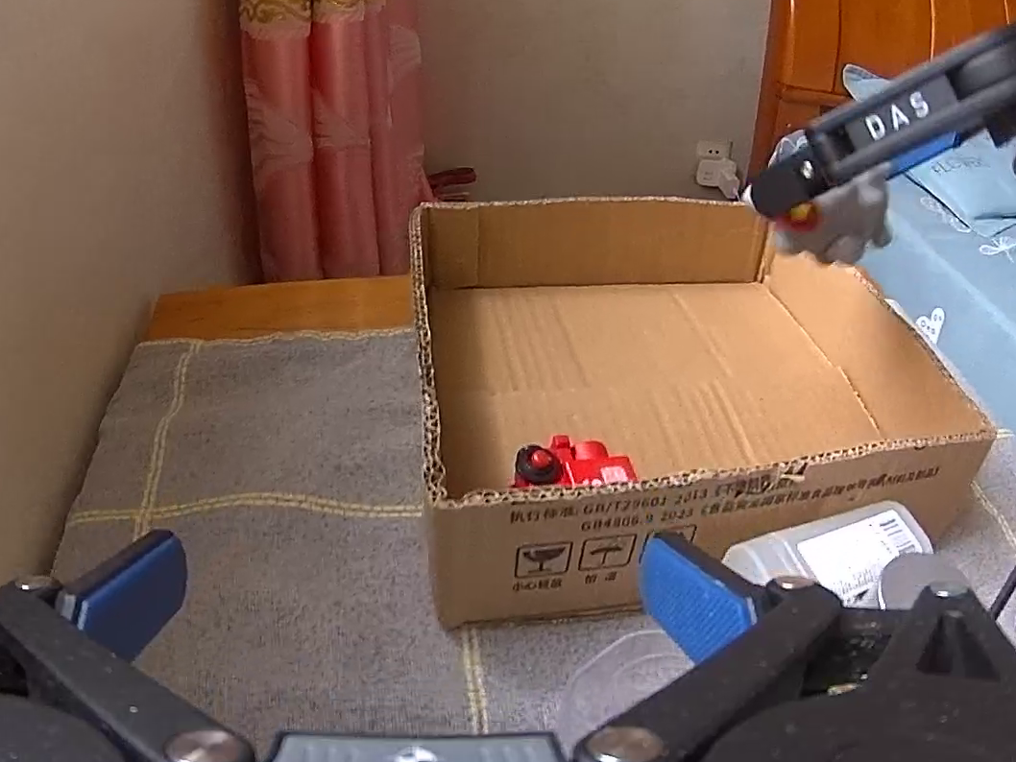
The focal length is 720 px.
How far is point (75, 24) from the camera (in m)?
0.338
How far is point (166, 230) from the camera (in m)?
0.517
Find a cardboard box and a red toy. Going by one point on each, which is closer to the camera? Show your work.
Cardboard box: at (766, 393), depth ≈ 36.0 cm
Red toy: at (568, 463), depth ≈ 28.9 cm
Comparison: 28.9 < 36.0
Closer to the camera: red toy
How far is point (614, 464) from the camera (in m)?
0.287
